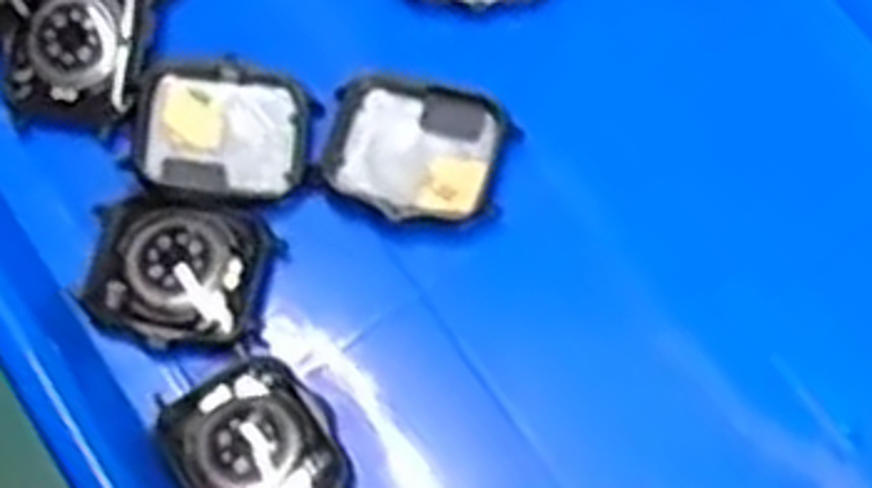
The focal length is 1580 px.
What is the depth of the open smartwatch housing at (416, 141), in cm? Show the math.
Edges: (322, 152), (506, 152)
Real span ~ 4.7 cm
Span in pixels = 506 - 322 = 184 px
Distance = focal length * real span / span in pixels = 1580 * 4.7 / 184 = 40.4 cm
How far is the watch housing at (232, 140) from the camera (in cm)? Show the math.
Edges: (132, 134), (311, 134)
Real span ~ 4.6 cm
Span in pixels = 311 - 132 = 179 px
Distance = focal length * real span / span in pixels = 1580 * 4.6 / 179 = 40.6 cm
